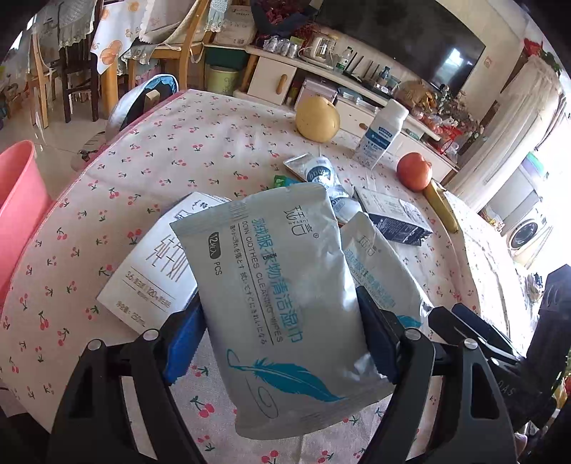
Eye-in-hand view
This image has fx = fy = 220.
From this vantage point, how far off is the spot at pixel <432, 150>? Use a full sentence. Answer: The camera sees the spot at pixel <432, 150> at a depth of 127.1 centimetres.
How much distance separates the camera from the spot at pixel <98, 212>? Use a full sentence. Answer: The spot at pixel <98, 212> lies at roughly 16.3 centimetres from the camera.
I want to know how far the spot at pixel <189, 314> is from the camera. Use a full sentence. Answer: From the viewpoint of this photo, the spot at pixel <189, 314> is 8.3 centimetres away.
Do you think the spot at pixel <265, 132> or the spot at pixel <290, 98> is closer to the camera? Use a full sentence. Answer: Between the spot at pixel <265, 132> and the spot at pixel <290, 98>, the one more in the foreground is the spot at pixel <265, 132>.
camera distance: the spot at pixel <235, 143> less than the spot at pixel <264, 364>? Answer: no
